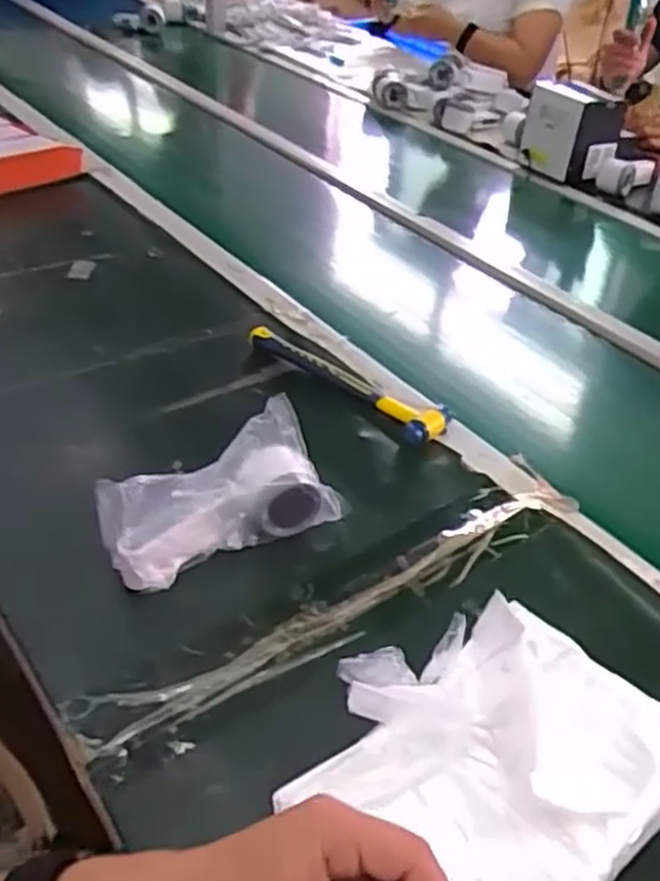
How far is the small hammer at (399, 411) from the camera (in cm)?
80.9
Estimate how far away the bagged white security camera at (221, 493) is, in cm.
61.9
